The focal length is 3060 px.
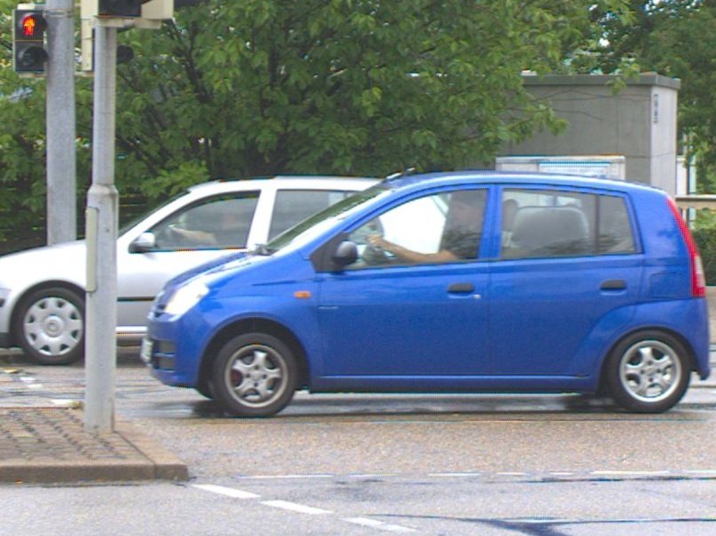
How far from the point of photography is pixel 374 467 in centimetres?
1551

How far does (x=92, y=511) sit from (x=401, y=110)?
14.6 meters

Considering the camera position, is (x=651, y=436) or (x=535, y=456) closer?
(x=535, y=456)

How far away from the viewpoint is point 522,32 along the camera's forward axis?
28.3 m

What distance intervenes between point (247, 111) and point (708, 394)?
39.3ft

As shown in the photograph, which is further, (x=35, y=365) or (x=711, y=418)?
(x=35, y=365)

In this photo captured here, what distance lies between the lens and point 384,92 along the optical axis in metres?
28.0

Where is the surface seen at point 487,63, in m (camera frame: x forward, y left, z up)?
(27.77, -1.17, 1.84)

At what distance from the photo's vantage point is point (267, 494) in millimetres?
14466

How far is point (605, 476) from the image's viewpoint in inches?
597

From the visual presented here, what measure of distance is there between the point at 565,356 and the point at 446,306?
2.54 ft

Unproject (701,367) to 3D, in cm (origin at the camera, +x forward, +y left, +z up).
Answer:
(1829, -205, -59)

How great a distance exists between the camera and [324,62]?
1133 inches

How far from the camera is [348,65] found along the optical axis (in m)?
28.3

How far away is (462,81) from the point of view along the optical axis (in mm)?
27822

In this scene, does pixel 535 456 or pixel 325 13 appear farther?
pixel 325 13

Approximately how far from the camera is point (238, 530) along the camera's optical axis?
13.1 meters

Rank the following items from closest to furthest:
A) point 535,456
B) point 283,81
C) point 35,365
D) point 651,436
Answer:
point 535,456 < point 651,436 < point 35,365 < point 283,81

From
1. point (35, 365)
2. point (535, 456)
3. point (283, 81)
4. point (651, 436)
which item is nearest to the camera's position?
point (535, 456)

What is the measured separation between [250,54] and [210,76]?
2.04m

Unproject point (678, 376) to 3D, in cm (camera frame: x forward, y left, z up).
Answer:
(1840, -192, -65)

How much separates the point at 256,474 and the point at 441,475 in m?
0.94

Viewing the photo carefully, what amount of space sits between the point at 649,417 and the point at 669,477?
312 cm
